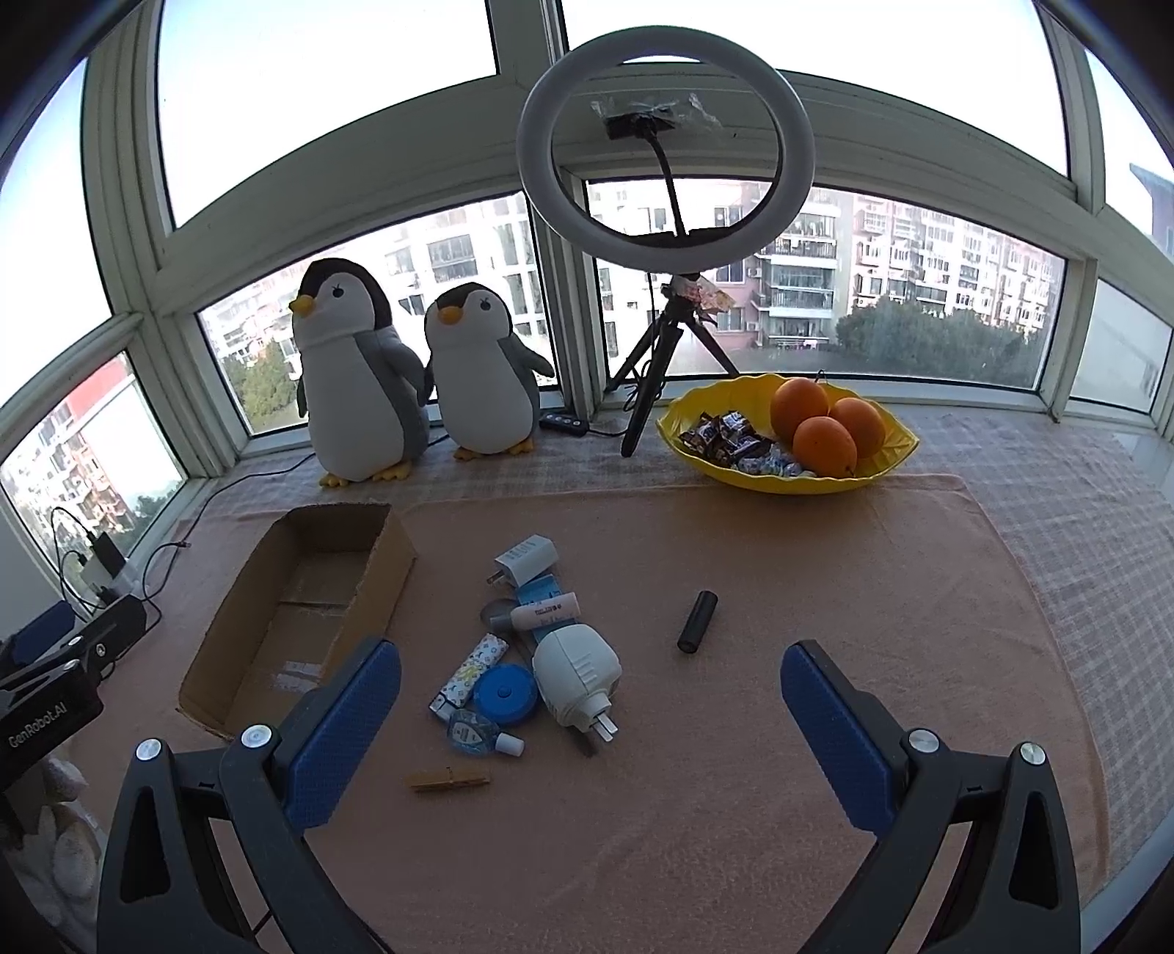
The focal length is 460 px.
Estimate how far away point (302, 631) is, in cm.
37.4
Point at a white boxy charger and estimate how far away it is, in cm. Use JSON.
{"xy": [525, 558], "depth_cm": 38.5}
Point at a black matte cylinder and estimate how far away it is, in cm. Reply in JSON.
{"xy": [698, 621], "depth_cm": 33.4}
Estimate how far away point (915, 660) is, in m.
0.282
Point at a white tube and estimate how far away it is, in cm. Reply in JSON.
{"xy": [544, 611], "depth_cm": 34.8}
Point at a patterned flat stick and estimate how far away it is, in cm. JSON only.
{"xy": [470, 674], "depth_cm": 32.5}
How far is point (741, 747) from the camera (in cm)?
26.6
